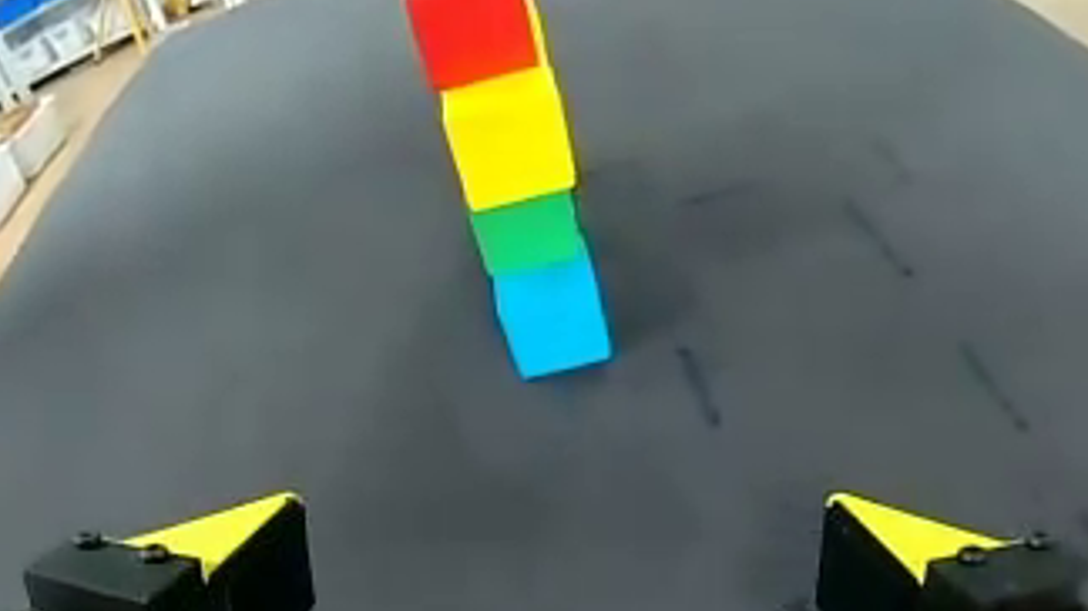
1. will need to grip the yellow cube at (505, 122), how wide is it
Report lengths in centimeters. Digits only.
3.0
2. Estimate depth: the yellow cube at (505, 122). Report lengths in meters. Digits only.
0.178
